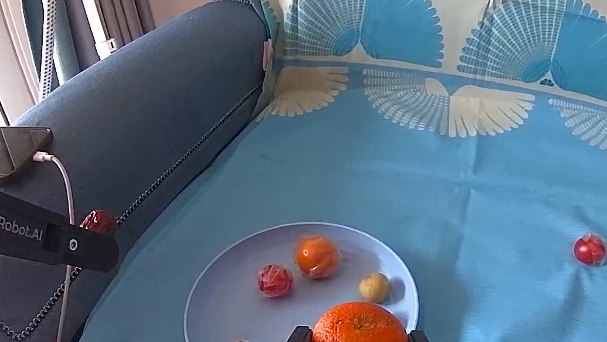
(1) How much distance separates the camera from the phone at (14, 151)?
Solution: 32.2cm
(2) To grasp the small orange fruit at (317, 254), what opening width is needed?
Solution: 4.0cm
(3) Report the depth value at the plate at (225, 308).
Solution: 38.0cm
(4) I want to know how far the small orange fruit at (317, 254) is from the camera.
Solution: 39.7cm
